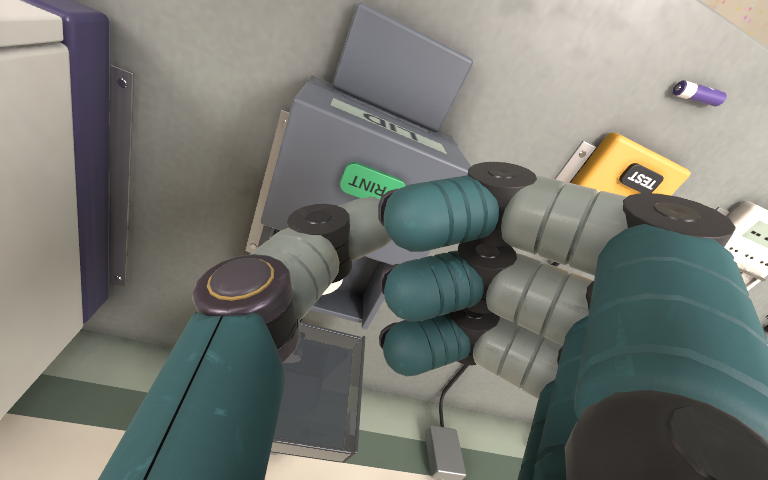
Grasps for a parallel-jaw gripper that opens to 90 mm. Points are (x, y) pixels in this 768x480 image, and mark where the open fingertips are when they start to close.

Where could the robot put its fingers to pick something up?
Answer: [[683, 111], [708, 72]]

